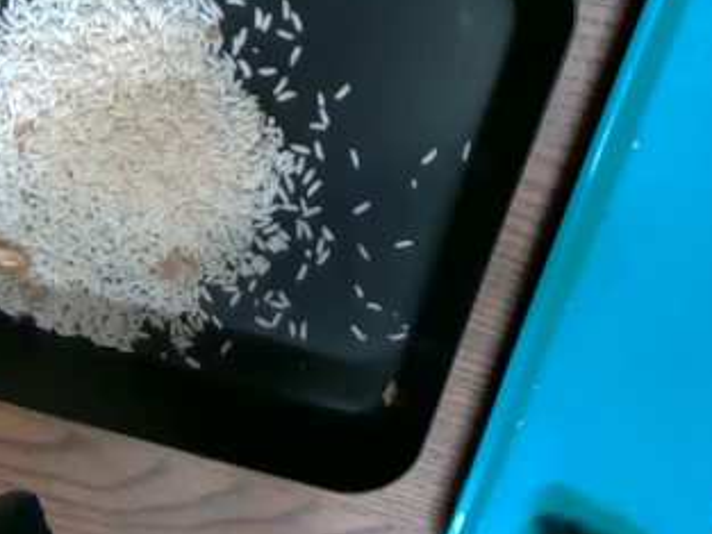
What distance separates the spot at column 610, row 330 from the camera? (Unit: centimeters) 26.9 centimeters
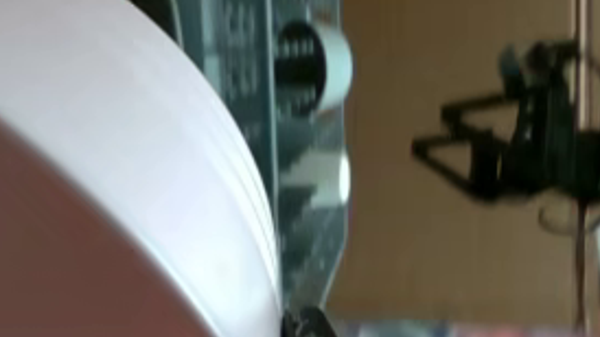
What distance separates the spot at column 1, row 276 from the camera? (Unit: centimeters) 11.9 centimeters
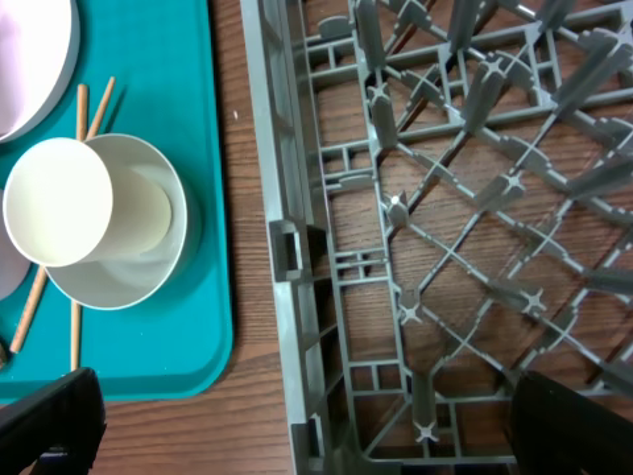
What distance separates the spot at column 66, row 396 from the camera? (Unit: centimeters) 8.1 centimeters
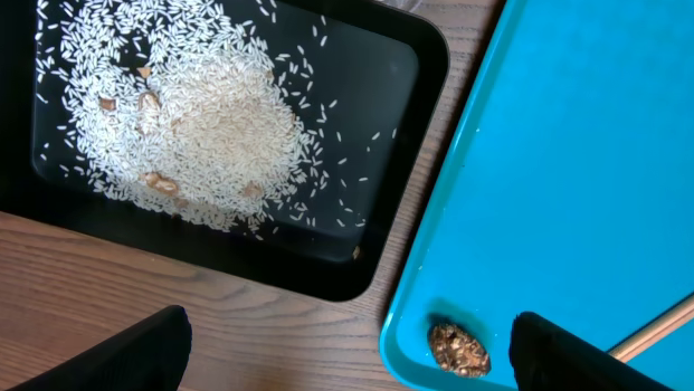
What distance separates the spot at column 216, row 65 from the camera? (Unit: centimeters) 23.9 centimeters
